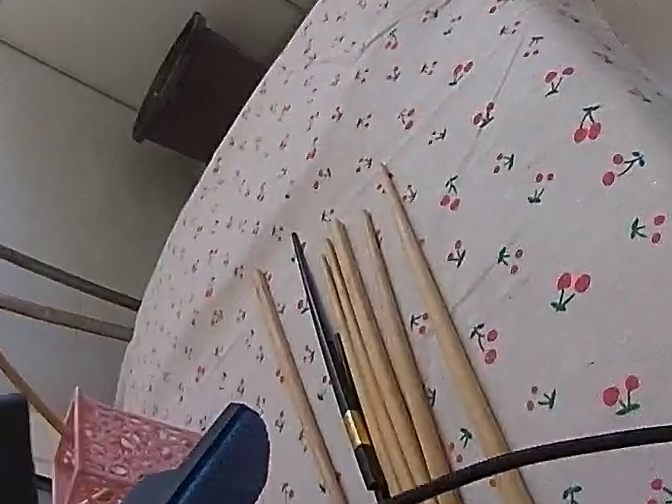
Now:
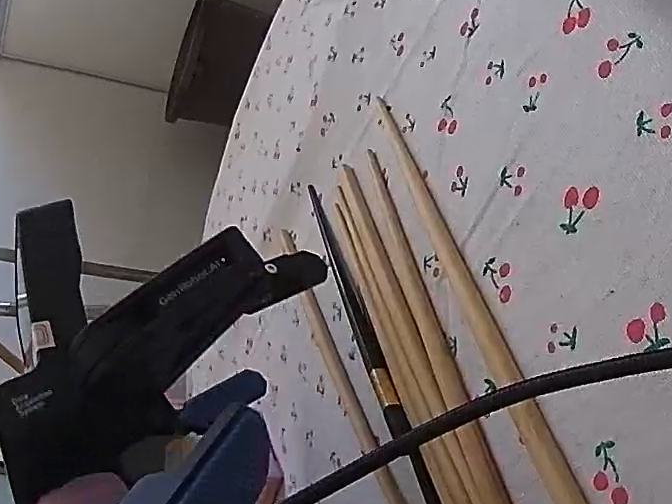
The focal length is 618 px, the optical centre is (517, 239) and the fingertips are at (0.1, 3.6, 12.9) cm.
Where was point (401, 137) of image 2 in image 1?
[400, 204]
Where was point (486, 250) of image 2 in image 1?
[476, 316]
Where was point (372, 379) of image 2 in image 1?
[345, 419]
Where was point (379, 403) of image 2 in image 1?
[349, 442]
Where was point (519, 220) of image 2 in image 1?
[511, 294]
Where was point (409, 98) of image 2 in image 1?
[413, 170]
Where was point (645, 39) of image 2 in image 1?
[647, 159]
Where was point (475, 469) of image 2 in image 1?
out of view
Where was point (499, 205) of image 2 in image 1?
[493, 279]
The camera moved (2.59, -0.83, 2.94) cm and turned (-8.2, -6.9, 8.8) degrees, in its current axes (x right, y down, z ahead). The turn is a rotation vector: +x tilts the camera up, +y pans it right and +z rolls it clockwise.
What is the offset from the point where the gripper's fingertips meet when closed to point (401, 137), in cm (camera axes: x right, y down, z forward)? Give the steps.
In image 1: (400, 204)
Lens distortion: small
Corrected for the turn = (400, 204) rotated by (8.2, 6.9, -8.8) degrees = (464, 128)
Shift in x = 464 − 401 = 63 px
Pixels from centre = 464 − 517 = -53 px
Depth = (focal length × move right − pixels from centre × move ahead) ÷ shift = (618 × 2.59 − (-53) × 2.94) ÷ 63 = (1600.62 − (-155.82)) ÷ 63 = 1756.44 ÷ 63 = 27.9 cm
Right of the camera ≈ -5.4 cm
Down from the camera ≈ -4.7 cm
Offset = (right, down, depth) − fingertips = (-5.4, -4.7, 27.9) − (0.1, 3.6, 12.9) = (-5.5, -8.3, 15.0) cm
Between the fingers? no
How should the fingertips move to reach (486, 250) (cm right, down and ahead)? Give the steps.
In image 1: (476, 316)
Lens distortion: small
Corrected for the turn = (476, 316) rotated by (8.2, 6.9, -8.8) degrees = (556, 227)
Shift in x = 556 − 486 = 70 px
Pixels from centre = 556 − 517 = 39 px
Depth = (focal length × move right − pixels from centre × move ahead) ÷ shift = (618 × 2.59 − 39 × 2.94) ÷ 70 = (1600.62 − 114.66) ÷ 70 = 1485.96 ÷ 70 = 21.2 cm
Right of the camera = (x − centre x) × depth ÷ focal length = (486 − 517) × 21.2 ÷ 618 = -1.1 cm
Down from the camera = (y − centre y) × depth ÷ focal length = (250 − 239) × 21.2 ÷ 618 = 0.4 cm
Offset = (right, down, depth) − fingertips = (-1.1, 0.4, 21.2) − (0.1, 3.6, 12.9) = (-1.2, -3.2, 8.3) cm
Between the fingers? no
